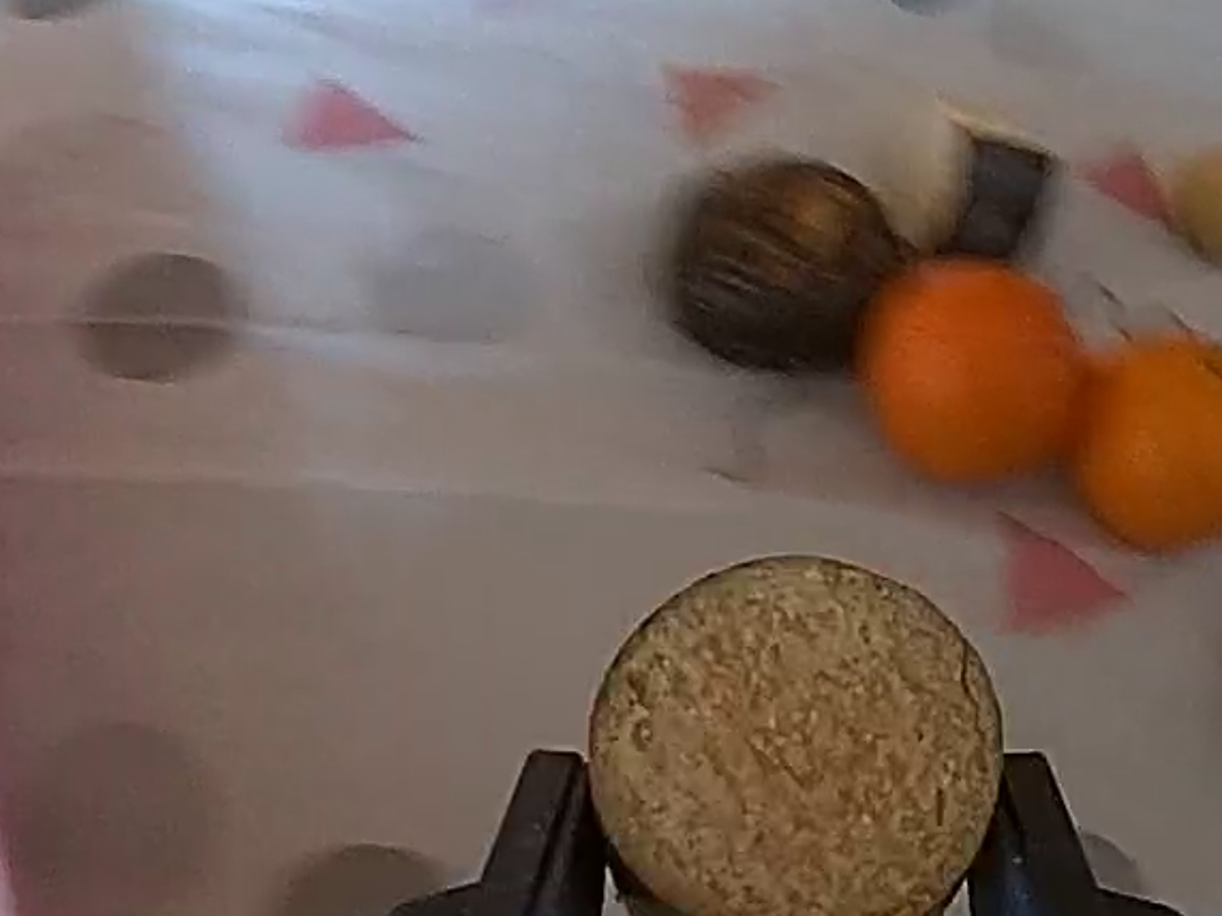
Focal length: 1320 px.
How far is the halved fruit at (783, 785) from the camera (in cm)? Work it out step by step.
Physical span ~ 3.4 cm
Edges: (608, 842), (999, 715)
Apparent span = sqrt((999 - 608)**2 + (842 - 715)**2) = 411 px
Depth = focal length * physical span / apparent span = 1320 * 3.4 / 411 = 10.9 cm
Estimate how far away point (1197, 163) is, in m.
0.29
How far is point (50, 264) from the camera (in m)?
0.22
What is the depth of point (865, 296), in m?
0.23
